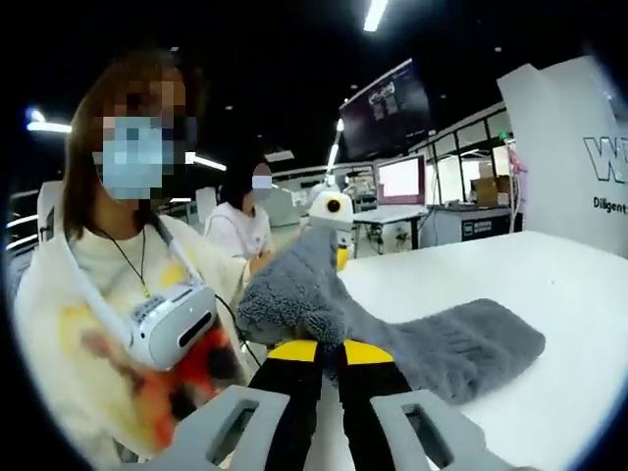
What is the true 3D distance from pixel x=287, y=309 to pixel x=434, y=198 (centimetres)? distance from pixel x=287, y=309 to pixel x=434, y=198 is roughly 559.3 cm
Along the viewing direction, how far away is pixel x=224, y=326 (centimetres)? Pixel x=224, y=326 has a depth from the camera of 34.3 cm.
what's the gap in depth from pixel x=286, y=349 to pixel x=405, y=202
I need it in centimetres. The camera's distance to pixel x=405, y=202 is greater than its distance to pixel x=286, y=349 by 77.1 cm.
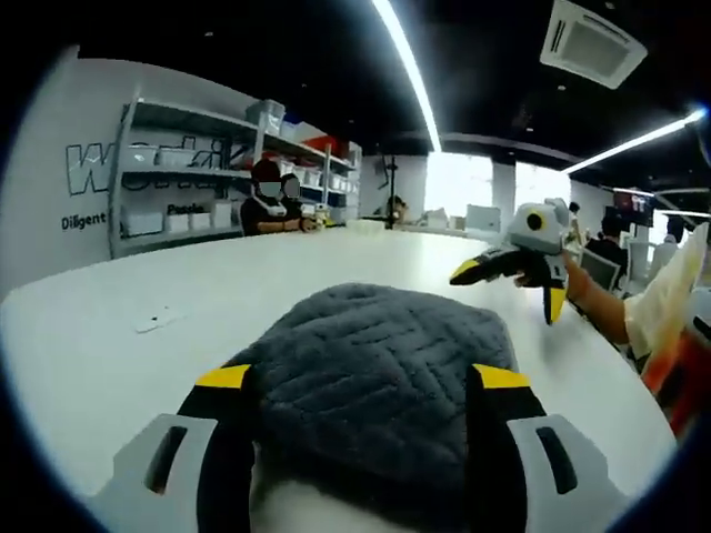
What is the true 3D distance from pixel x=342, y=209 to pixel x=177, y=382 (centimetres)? distance from pixel x=342, y=209 to pixel x=177, y=382 is roughly 467.4 cm
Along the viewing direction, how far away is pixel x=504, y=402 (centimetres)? Pixel x=504, y=402 has a depth from the camera of 6.8 cm.
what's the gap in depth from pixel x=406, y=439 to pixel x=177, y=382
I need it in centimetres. The camera's distance to pixel x=177, y=382 is greater than its distance to pixel x=406, y=439 by 4.9 cm.
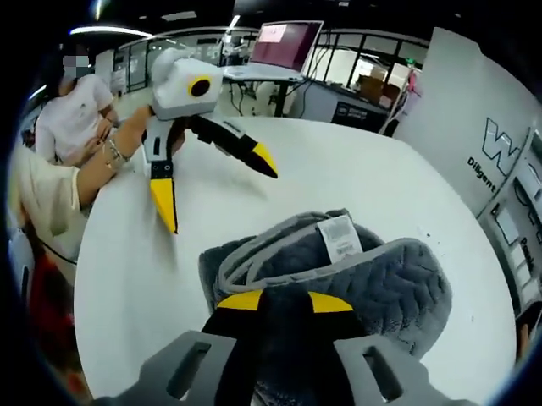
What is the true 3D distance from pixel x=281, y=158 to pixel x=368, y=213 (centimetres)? distance from pixel x=281, y=158 to pixel x=368, y=213 is roughly 18.5 cm
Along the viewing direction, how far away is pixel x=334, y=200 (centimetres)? Pixel x=334, y=200 has a depth from the camera of 27.6 cm.
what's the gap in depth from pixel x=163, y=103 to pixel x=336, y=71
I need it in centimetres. The camera's distance to pixel x=336, y=71 is greater than its distance to pixel x=163, y=103 by 313.7 cm.
